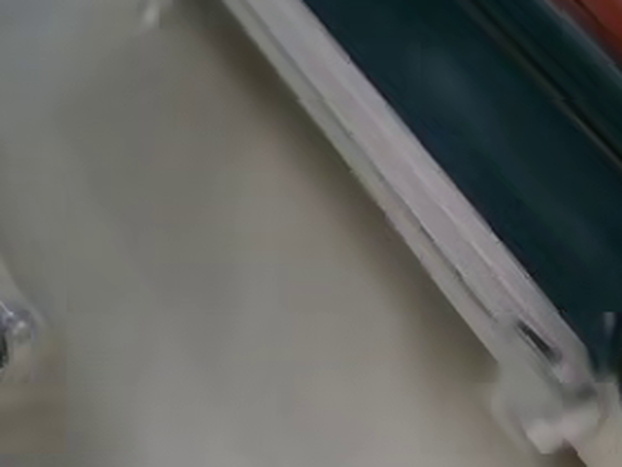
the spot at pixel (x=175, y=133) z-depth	11.8in.
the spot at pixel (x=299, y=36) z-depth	11.0in.
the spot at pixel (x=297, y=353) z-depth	9.9in.
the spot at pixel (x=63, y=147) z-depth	10.8in.
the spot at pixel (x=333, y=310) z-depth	10.5in.
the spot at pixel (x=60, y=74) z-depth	11.8in.
